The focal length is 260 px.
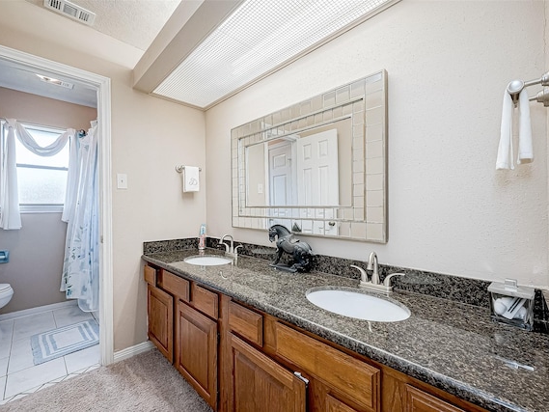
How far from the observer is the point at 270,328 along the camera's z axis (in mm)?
1028

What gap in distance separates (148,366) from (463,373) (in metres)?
2.04

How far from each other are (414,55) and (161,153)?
188 centimetres

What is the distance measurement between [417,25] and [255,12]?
2.45 feet

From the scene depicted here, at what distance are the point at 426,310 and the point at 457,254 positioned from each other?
27 cm

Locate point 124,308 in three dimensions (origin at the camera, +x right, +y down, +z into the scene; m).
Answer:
(-1.17, 0.79, 2.00)

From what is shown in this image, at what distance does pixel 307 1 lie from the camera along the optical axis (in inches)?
48.3

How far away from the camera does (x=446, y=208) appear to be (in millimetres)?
1099

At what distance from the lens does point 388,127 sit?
127 centimetres

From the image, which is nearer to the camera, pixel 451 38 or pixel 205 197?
pixel 451 38

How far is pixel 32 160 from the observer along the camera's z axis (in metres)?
2.79

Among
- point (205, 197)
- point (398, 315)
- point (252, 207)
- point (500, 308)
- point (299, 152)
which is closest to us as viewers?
point (500, 308)

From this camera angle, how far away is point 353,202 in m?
1.39

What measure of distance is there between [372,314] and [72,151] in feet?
11.2

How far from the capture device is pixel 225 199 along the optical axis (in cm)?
226

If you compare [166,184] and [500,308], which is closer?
[500,308]

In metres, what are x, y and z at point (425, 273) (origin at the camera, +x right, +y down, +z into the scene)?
(0.64, 0.29, 1.14)

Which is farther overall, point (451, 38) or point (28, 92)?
point (28, 92)

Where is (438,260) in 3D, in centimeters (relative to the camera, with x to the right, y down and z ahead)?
(68, 23, 112)

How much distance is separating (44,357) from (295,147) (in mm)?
2501

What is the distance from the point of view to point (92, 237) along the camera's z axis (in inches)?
106

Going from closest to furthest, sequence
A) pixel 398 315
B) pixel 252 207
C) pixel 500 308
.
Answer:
pixel 500 308 < pixel 398 315 < pixel 252 207

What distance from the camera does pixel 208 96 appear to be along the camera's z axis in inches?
86.1
